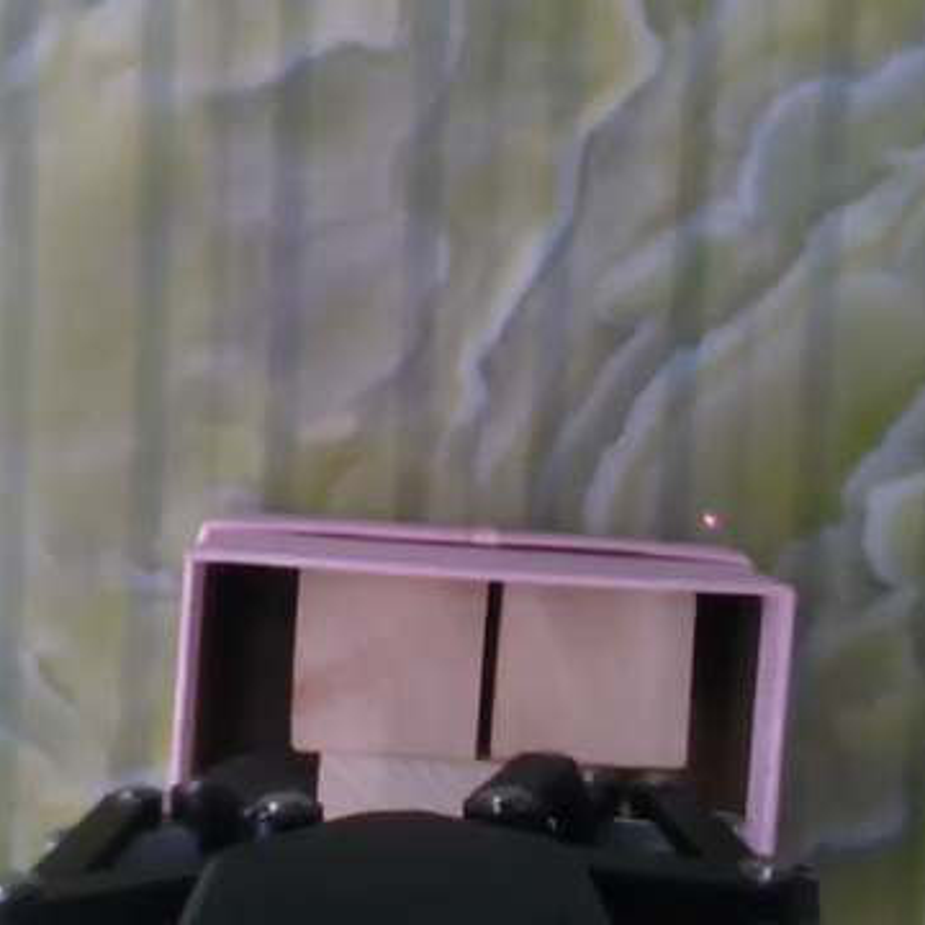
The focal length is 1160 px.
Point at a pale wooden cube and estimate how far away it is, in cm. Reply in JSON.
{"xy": [594, 659], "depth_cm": 29.1}
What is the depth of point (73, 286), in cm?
34.5
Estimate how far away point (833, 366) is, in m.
0.348
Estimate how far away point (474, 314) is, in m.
0.346
